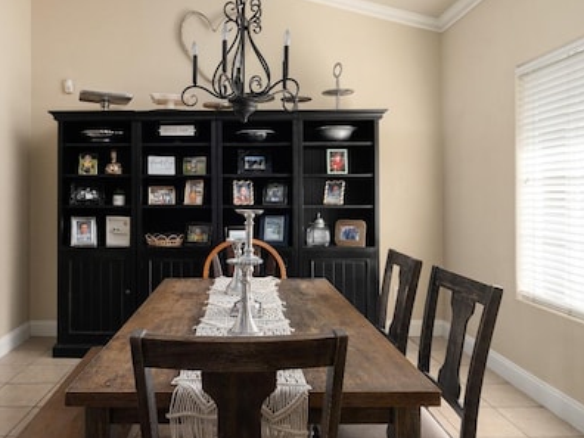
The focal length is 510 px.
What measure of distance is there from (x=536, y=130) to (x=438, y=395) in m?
2.55

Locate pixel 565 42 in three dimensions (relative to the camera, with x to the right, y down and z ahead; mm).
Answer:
(1539, -1013, 3042)

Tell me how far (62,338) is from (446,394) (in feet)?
10.3

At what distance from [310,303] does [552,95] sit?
6.69 ft

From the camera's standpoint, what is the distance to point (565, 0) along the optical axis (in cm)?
303

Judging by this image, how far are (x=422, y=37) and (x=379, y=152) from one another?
1.16m

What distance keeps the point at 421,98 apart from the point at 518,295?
6.54ft

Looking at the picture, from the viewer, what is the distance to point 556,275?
328 cm

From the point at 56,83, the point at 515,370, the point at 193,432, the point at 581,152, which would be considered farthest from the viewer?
the point at 56,83

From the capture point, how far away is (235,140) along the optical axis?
4.29 metres

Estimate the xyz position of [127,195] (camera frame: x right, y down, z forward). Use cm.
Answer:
(-145, -21, 431)

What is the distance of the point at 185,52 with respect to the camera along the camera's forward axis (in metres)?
4.44

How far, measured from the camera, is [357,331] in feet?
6.63

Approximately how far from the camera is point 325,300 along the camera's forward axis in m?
2.58

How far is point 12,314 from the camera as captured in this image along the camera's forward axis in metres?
4.05

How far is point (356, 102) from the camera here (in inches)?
183

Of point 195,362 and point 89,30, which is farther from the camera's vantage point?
point 89,30

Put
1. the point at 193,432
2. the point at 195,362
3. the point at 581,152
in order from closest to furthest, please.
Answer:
1. the point at 195,362
2. the point at 193,432
3. the point at 581,152

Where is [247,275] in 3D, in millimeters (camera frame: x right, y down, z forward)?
(-168, 201, 1837)

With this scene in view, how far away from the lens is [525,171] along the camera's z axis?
11.7 ft

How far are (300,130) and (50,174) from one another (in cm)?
229

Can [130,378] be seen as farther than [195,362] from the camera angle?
Yes

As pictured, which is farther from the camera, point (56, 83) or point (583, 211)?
point (56, 83)
